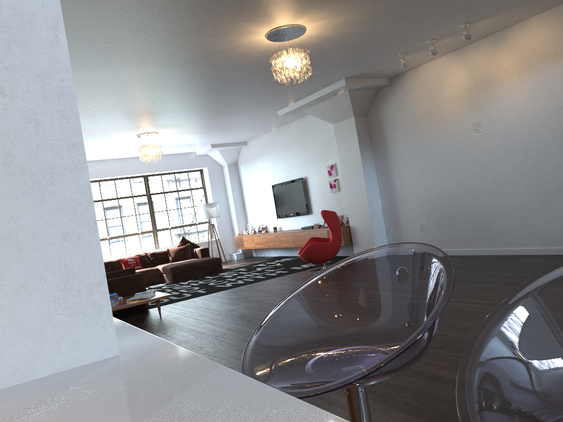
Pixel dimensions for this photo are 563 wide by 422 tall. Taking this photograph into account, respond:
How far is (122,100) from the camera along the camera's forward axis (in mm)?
6757

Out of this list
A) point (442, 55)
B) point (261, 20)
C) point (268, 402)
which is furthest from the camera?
point (442, 55)

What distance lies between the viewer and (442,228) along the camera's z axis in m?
7.67

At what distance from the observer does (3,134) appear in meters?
1.12

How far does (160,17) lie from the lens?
170 inches

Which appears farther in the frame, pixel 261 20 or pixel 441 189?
pixel 441 189

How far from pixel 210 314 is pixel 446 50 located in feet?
16.1

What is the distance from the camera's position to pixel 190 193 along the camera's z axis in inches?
514

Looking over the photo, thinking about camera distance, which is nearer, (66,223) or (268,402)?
(268,402)

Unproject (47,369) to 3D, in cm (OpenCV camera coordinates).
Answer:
(-54, 37, 113)

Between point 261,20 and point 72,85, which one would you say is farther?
point 261,20

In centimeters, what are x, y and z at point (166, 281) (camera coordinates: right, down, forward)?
(-239, 146, 1015)

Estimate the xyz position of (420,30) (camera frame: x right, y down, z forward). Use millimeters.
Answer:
(1667, -2168, 5854)

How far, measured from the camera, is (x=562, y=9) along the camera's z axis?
5.75 metres

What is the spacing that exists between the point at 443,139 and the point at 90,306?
7.02m

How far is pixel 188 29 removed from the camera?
15.4ft

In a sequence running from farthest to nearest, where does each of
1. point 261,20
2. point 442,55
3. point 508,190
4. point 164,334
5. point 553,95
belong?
point 442,55, point 508,190, point 553,95, point 164,334, point 261,20

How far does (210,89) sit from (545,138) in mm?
4492

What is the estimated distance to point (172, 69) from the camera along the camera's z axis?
5.78 meters

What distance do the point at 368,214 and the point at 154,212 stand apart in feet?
20.2

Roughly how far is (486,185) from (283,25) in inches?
150

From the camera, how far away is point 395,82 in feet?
26.5

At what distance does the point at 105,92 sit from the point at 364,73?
12.4 ft
